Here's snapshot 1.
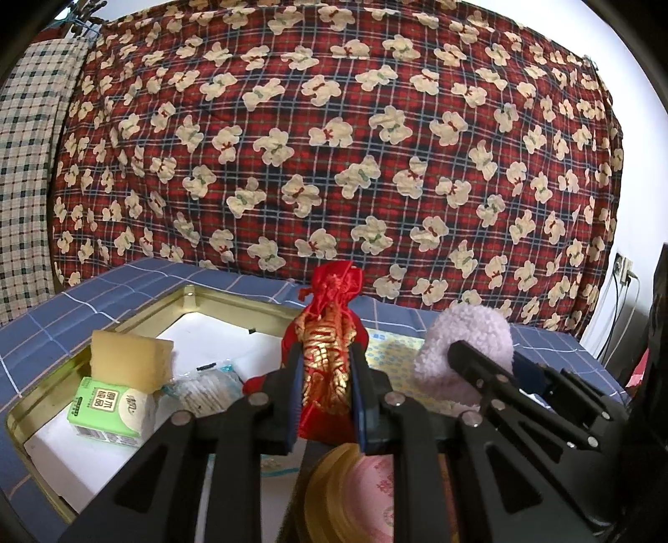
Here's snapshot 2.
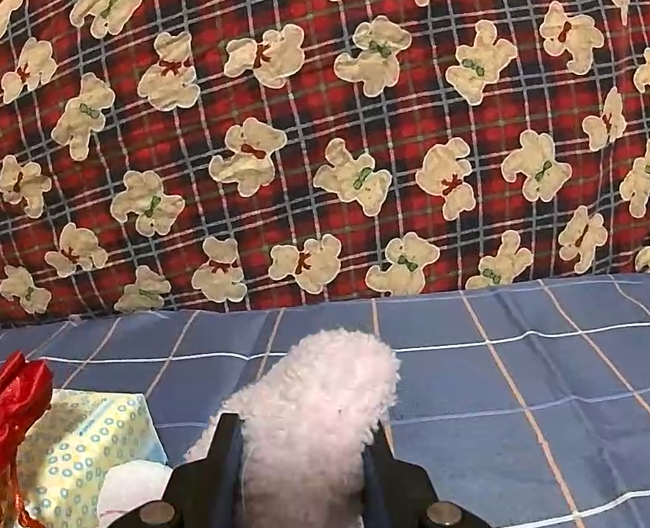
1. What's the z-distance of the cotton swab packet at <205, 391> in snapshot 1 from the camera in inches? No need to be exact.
6 inches.
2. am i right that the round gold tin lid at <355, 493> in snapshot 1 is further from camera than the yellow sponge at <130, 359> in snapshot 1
No.
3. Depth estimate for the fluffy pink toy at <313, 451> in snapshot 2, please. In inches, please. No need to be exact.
4 inches.
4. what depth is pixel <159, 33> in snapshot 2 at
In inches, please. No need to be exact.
14 inches.
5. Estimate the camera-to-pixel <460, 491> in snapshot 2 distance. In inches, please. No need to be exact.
8 inches.
